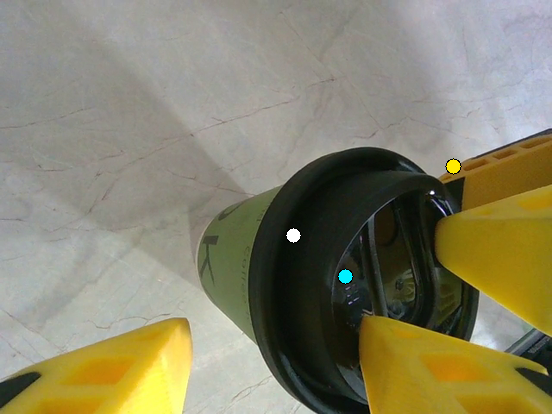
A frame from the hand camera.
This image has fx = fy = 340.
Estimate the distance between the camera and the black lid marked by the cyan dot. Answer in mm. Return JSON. {"answer_mm": 97}
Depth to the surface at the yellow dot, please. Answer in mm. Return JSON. {"answer_mm": 316}
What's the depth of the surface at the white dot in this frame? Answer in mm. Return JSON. {"answer_mm": 100}
